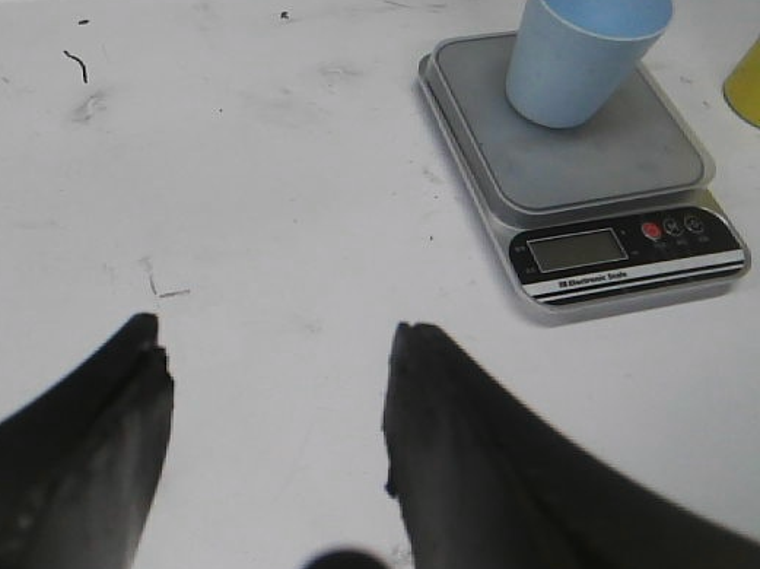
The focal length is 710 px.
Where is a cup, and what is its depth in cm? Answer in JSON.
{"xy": [584, 34], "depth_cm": 36.8}
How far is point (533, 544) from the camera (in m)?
0.07
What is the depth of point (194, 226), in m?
0.42
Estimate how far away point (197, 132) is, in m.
0.47
